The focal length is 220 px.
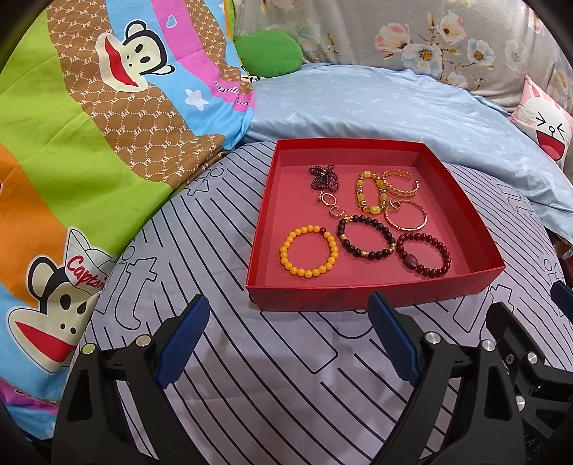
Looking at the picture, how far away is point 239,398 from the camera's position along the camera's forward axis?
14.0 cm

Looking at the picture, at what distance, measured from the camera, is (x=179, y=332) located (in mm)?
79

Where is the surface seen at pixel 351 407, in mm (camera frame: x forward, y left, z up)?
(127, -51, -137)

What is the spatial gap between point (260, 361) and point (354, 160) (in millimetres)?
299

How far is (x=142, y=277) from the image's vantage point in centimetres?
21.6

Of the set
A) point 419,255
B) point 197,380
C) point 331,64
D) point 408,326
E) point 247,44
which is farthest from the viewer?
point 331,64

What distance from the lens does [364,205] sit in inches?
10.10

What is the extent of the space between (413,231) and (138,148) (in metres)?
0.42

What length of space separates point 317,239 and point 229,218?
0.385 ft

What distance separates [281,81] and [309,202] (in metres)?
0.65

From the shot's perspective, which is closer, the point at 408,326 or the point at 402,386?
the point at 408,326

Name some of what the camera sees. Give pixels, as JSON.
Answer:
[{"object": "chunky amber bracelet", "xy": [370, 191]}, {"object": "black bracelet", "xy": [366, 236]}, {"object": "dark red bracelet", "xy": [423, 252]}, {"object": "yellow bracelet", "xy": [308, 250]}, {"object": "dark beaded strand", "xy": [323, 176]}, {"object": "gold chain cuff", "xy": [399, 181]}]

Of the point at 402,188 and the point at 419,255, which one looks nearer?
the point at 419,255

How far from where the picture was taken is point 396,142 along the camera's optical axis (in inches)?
11.33

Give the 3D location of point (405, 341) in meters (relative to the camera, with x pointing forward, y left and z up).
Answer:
(0.070, -0.047, -0.043)

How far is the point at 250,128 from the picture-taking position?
0.42 meters

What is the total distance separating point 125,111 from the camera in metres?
0.24

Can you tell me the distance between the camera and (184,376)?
152 mm
